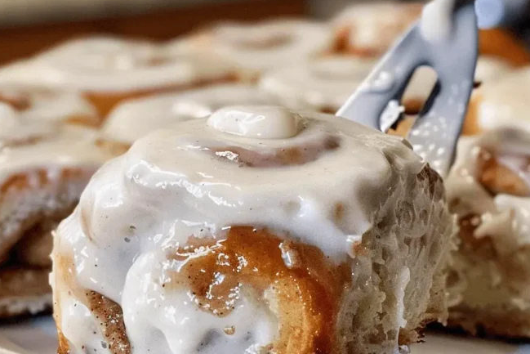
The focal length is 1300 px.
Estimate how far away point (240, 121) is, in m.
0.31
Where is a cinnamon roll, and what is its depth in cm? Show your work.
Pixel: (253, 259)
Edges: (55, 293), (450, 222)
Size in the image = √((450 − 55)² + (293 − 222)²) = 401 px
Physical size ≈ 9.0 cm
Distance = focal length × physical size ÷ size in the image = 1300 × 9.0 ÷ 401 = 29.2 cm
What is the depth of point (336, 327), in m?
0.29
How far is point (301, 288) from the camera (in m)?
0.28
